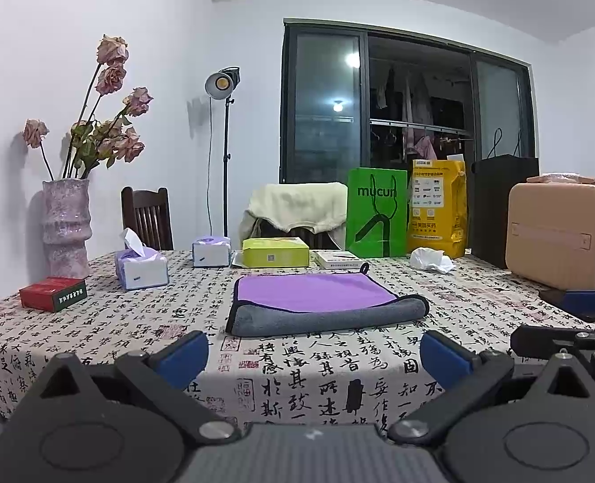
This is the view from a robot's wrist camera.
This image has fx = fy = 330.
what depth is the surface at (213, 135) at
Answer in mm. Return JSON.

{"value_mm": 2071}

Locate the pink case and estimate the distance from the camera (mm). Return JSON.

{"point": [566, 239], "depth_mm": 512}

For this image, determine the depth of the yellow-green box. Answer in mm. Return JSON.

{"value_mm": 830}

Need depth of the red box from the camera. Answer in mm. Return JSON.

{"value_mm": 449}

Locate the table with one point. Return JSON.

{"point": [94, 324]}

